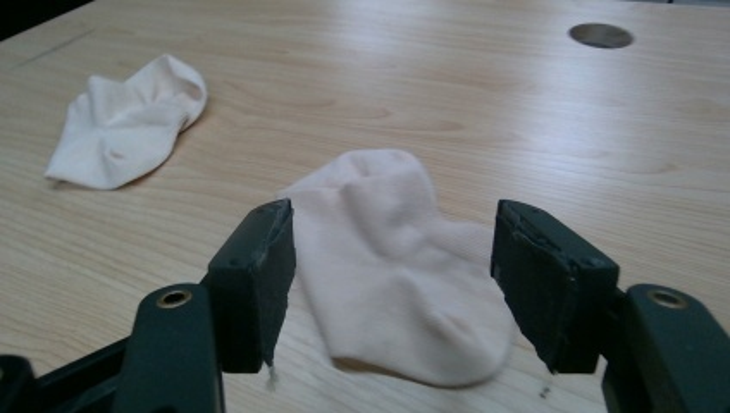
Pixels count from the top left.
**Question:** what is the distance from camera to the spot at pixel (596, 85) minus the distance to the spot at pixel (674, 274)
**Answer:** 4.0 inches

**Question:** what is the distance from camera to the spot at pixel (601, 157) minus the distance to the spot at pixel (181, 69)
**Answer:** -2.2 inches

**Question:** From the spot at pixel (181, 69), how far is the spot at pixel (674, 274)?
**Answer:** 12.4 inches

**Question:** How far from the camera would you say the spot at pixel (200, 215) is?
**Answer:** 7.9 inches

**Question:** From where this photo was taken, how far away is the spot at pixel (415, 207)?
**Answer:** 7.7 inches

